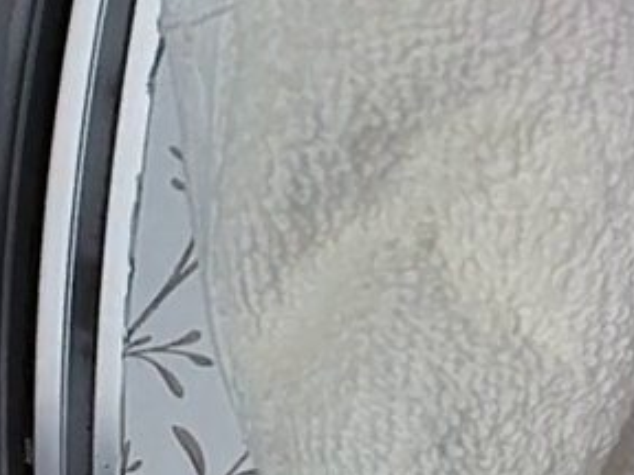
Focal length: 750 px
Measured in 3D, the distance from the point at [586, 341] to the point at [514, 161] is 2 centimeters.
Measured in 3D, the distance from the point at [3, 36] to the point at [428, 75] is 13 centimeters.
Looking through the camera, the point at [547, 225] is about 7 centimeters away.
The z-distance from the camera to the point at [3, 36] is 16 centimeters.
